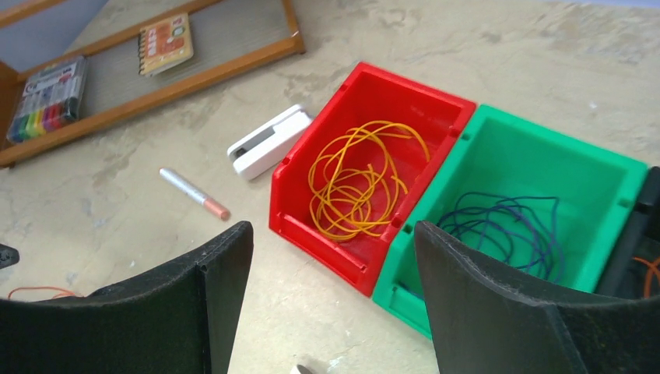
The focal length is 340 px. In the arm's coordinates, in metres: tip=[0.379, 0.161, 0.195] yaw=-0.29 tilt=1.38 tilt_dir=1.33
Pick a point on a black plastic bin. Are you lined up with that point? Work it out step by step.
Black plastic bin: pixel (640, 226)
Going straight down, the gripper lands at: (377, 288)
Error right in the picture: about 0.175 m
Error up in the picture: about 0.023 m
Picture right, in the arm's axes = (cos(yaw), sin(yaw)) = (cos(-0.29), sin(-0.29)) = (0.958, -0.286)
Picture up, in the arm's axes = (-sin(yaw), cos(yaw)) = (0.286, 0.958)
Move = error right * picture right + error up * picture up = 0.175 * (0.958, -0.286) + 0.023 * (0.286, 0.958) = (0.174, -0.028) m
New position = tip + move = (0.379, 0.161) + (0.174, -0.028) = (0.553, 0.133) m
Length of the move = sqrt(0.174^2 + (-0.028)^2) = 0.176 m
Lined up (within 0.02 m)? 0.176 >= 0.02, so no
